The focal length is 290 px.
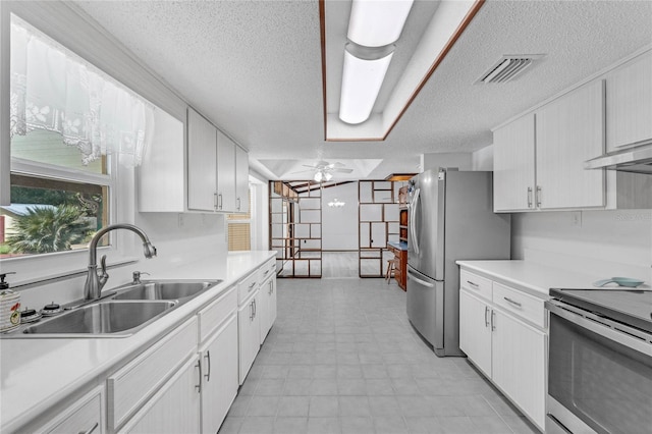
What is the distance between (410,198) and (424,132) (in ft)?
2.77

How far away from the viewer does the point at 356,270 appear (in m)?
7.68

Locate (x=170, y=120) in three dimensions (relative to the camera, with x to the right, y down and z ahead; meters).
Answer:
(-1.14, -0.70, 2.16)

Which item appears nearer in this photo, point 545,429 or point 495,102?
point 545,429

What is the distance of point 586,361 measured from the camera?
1418 millimetres

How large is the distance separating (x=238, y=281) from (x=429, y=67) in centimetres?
194

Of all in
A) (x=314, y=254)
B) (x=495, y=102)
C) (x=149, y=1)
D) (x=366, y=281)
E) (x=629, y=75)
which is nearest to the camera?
(x=149, y=1)

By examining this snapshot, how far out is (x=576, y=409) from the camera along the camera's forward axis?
147 centimetres

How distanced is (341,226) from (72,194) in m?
10.6

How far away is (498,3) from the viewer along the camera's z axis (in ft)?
4.06

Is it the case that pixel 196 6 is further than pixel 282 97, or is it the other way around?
pixel 282 97

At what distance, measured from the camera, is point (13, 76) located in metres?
1.02

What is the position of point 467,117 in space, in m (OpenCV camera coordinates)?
(1.27, -0.89, 2.65)

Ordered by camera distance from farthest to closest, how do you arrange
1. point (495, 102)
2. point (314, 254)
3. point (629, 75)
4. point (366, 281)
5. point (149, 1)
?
point (314, 254) > point (366, 281) > point (495, 102) > point (629, 75) > point (149, 1)

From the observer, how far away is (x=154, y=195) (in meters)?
2.15

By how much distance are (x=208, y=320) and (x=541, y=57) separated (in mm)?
2383

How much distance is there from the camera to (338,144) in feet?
11.7

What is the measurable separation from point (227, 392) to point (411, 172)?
18.2ft

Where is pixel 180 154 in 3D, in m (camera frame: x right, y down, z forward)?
(-1.07, -0.46, 2.16)

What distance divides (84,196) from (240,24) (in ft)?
4.40

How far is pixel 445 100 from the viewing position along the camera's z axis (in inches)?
88.7

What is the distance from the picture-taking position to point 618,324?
1.26 m

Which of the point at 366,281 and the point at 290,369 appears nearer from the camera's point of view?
the point at 290,369
